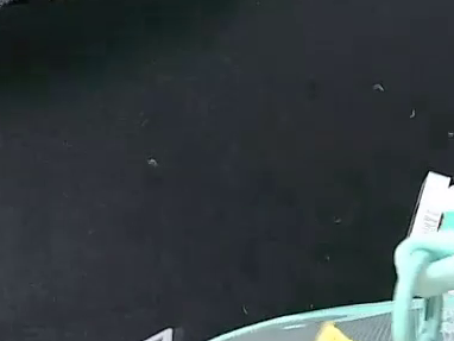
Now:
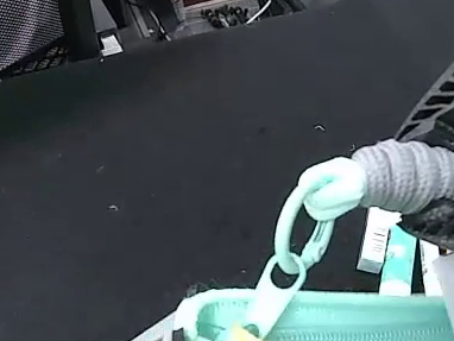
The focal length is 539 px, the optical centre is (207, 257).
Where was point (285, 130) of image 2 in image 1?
[341, 87]
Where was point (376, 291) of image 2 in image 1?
hidden
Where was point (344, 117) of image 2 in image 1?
[406, 76]
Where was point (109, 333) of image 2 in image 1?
[144, 299]
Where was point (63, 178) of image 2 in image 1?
[101, 127]
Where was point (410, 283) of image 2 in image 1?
out of view
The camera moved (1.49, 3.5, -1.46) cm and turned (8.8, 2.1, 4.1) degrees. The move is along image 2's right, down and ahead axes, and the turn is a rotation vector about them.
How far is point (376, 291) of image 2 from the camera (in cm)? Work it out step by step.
In image 1: hidden, so can't triangulate
Depth ~ 37.0 cm
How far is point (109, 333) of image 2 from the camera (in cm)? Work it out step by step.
In image 1: (144, 299)
Lens distortion: small
With the camera's turn undone = (144, 299) rotated by (-8.8, -2.1, -4.1) degrees = (128, 390)
Shift in y = 390 - 333 = 57 px
Pixels from centre = 390 - 257 = 133 px
Depth = (focal length * move down - pixels from centre * move ahead) / shift = (539 * 3.5 - 133 * (-1.46)) / 57 = (1886.5 - (-194.18)) / 57 = 2080.68 / 57 = 36.5 cm
